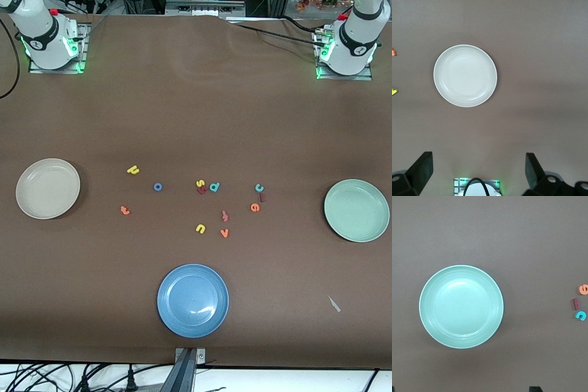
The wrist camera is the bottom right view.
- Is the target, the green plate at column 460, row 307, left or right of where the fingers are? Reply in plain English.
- In the photo, the green plate at column 460, row 307 is found to the left of the gripper.
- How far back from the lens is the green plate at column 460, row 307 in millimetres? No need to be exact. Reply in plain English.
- The distance from the camera to the green plate at column 460, row 307 is 553 mm.
